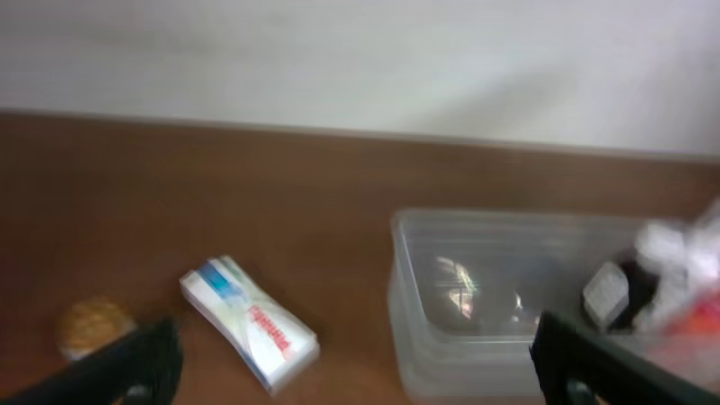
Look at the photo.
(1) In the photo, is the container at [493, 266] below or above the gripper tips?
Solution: above
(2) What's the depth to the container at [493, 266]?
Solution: 14.5 inches
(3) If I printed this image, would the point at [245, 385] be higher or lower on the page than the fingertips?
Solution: lower
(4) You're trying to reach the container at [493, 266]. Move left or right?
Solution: right
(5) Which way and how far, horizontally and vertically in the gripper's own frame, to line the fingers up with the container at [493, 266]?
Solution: right: 5.3 inches, down: 5.8 inches
